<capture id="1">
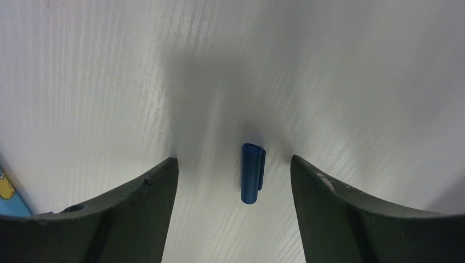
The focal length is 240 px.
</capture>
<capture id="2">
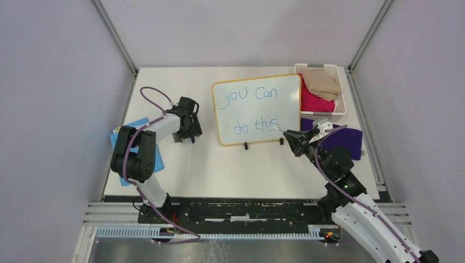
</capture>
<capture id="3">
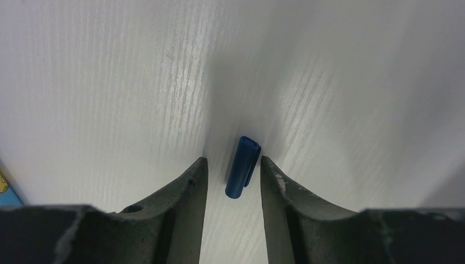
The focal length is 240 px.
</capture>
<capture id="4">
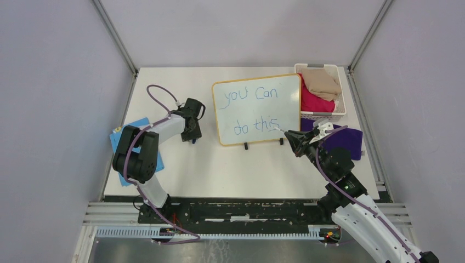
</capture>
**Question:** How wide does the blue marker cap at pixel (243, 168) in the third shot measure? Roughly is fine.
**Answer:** 14 mm

